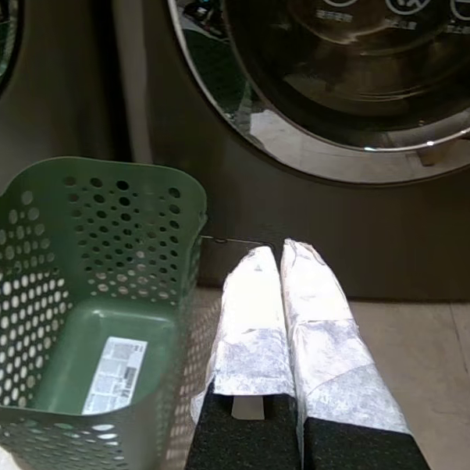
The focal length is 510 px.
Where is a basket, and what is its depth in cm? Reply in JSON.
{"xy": [49, 343], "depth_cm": 82.9}
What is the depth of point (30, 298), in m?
0.761
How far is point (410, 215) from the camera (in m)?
0.792
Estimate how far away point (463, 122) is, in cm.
65.3
